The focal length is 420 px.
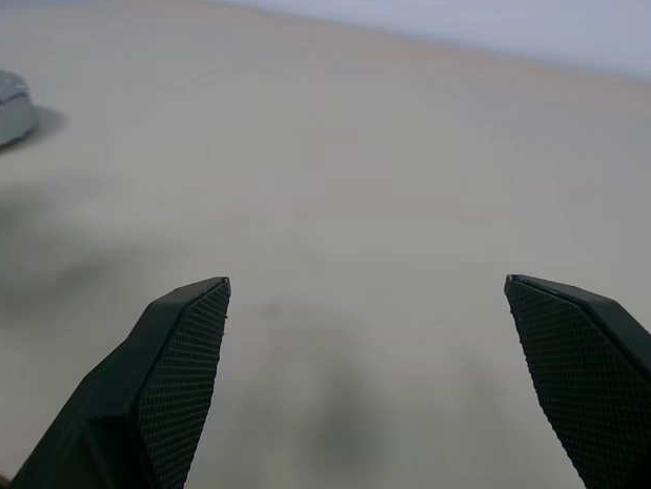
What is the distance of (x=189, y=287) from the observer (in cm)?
8.8

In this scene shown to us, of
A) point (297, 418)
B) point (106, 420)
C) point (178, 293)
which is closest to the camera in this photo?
point (106, 420)

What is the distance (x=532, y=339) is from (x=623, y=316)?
0.02 metres

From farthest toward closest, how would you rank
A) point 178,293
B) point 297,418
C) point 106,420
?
point 297,418, point 178,293, point 106,420

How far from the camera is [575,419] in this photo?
7.6 cm

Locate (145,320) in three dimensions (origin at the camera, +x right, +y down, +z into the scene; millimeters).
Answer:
(-31, 13, 71)

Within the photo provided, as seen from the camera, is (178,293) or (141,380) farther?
(178,293)

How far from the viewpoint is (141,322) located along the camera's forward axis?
7.1 centimetres

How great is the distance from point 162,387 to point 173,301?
18mm

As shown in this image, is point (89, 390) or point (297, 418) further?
point (297, 418)

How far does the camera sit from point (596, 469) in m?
0.07

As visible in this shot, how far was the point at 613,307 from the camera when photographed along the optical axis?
0.07 m

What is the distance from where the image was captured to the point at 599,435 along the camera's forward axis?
7.0 cm

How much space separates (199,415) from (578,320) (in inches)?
2.88

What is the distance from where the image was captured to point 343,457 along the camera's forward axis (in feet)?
0.42

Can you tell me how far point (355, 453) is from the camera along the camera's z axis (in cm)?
13.2

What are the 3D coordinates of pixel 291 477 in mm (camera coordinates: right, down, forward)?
(-10, 66, 117)

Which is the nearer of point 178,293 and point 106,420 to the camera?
point 106,420

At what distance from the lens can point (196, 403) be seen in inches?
3.13

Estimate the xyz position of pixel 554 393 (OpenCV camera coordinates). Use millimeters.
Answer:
(45, 29, 83)

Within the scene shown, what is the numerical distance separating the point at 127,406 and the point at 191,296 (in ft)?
0.09

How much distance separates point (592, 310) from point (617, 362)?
0.034ft
